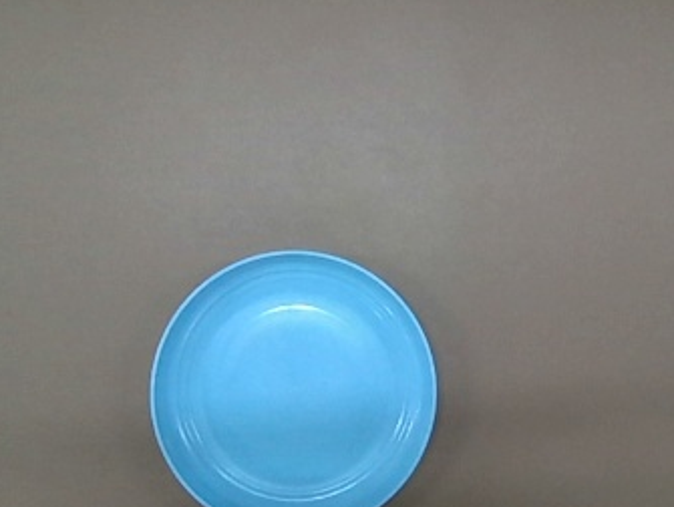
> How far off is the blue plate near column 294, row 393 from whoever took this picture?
55.9 centimetres.
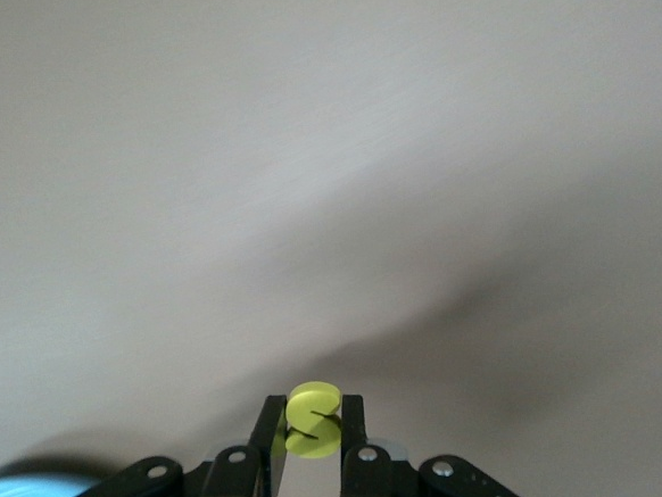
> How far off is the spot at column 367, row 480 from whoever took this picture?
10.4 centimetres.
